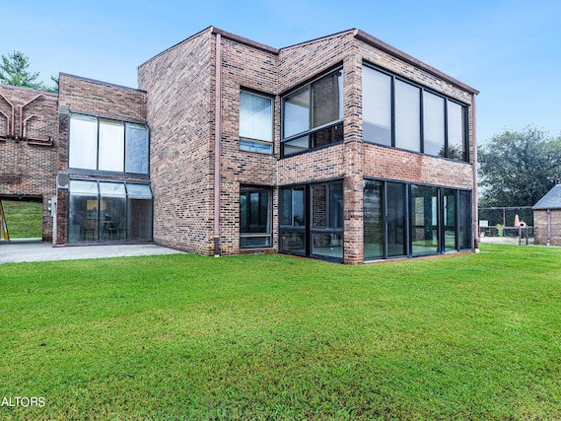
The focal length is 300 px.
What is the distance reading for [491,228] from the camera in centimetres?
2121

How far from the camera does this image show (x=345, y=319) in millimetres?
3154

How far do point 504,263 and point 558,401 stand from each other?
658 centimetres

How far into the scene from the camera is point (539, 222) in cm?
1620

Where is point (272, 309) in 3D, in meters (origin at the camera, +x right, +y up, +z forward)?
(-0.10, -1.16, 3.50)

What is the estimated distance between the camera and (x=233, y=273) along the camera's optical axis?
18.7ft

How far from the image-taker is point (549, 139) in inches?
1143

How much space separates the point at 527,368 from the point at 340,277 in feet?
10.7

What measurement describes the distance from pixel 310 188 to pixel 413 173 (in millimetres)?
2851

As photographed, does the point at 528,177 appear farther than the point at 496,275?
Yes

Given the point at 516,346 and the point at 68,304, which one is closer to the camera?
the point at 516,346

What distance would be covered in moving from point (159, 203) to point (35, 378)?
33.6ft

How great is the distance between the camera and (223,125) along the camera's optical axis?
856cm

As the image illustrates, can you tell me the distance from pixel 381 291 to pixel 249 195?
5629 millimetres

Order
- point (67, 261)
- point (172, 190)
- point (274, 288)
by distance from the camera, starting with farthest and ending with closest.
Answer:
point (172, 190), point (67, 261), point (274, 288)

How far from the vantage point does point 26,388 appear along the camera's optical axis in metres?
1.84

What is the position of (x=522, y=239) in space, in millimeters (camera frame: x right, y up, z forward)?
(14969, -1773, 19029)

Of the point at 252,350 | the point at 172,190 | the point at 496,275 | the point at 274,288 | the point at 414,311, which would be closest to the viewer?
the point at 252,350

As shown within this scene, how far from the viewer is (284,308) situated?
11.6 feet

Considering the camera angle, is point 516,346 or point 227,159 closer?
point 516,346

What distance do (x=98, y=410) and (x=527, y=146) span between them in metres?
37.9

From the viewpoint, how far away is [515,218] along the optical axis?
20.7 metres

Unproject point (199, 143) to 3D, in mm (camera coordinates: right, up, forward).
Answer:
(-2401, 1982, 8768)
